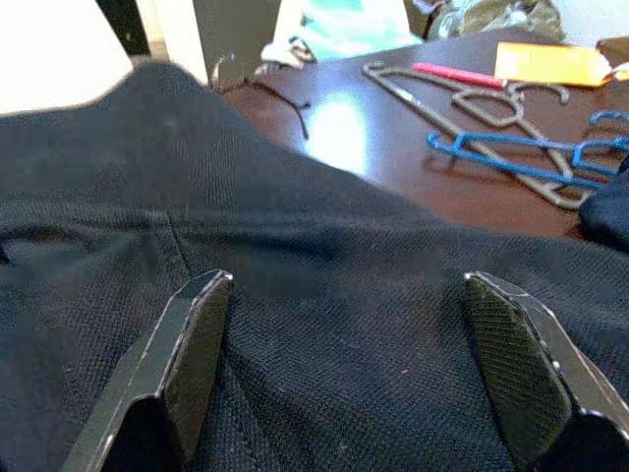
The camera depth at the spot at pixel column 521, row 110 is 18.6 inches.
The distance between the lens and the spot at pixel column 385, row 146 is 16.9 inches.
The spot at pixel column 250, row 193 appears at a camera distance of 5.3 inches.
Relative to the camera, the spot at pixel column 445, row 294 sits at a depth of 4.5 inches.
The spot at pixel column 342, row 366 is at a depth of 3.8 inches.
The spot at pixel column 80, row 413 has a depth from the camera of 3.5 inches.
The z-distance from the camera to the spot at pixel column 270, row 105 is 19.7 inches.
